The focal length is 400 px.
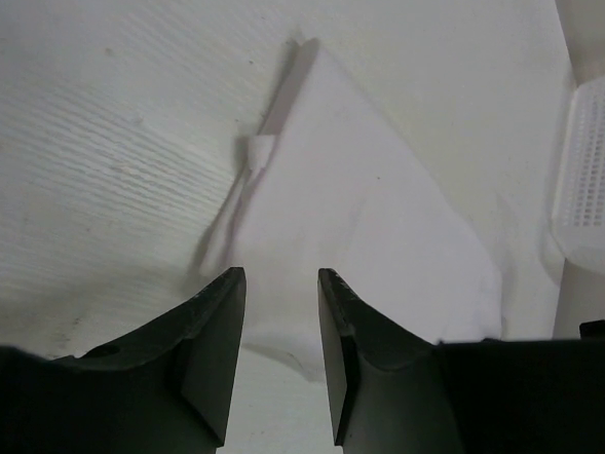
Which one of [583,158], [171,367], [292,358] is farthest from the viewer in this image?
[583,158]

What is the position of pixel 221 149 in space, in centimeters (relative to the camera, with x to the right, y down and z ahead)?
(-3.7, -3.6, 18.3)

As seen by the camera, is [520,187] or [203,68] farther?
[520,187]

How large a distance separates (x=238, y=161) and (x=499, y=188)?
1.214ft

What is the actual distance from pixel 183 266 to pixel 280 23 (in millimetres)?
131

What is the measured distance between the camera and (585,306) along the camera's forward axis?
759 millimetres

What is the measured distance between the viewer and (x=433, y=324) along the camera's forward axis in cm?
36.3

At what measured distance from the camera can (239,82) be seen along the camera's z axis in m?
0.187

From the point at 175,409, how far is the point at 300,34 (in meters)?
0.199

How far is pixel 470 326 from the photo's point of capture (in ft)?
1.414

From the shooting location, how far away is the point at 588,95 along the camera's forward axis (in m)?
0.670

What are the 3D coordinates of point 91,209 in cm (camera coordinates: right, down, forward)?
(-7.7, -0.7, 14.4)

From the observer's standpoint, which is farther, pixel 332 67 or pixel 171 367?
pixel 332 67

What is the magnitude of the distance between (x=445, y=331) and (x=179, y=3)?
1.133 feet

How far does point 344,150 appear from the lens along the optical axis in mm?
248

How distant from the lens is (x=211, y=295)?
0.365ft

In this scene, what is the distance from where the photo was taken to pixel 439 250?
356 millimetres

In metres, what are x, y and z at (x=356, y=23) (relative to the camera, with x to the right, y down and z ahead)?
(0.033, -0.125, 0.247)

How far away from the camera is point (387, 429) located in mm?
56

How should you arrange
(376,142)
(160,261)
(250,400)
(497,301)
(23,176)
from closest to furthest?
(23,176) < (160,261) < (250,400) < (376,142) < (497,301)

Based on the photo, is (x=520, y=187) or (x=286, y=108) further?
(x=520, y=187)

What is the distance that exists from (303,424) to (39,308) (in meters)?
0.169

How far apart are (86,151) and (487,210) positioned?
0.403 meters
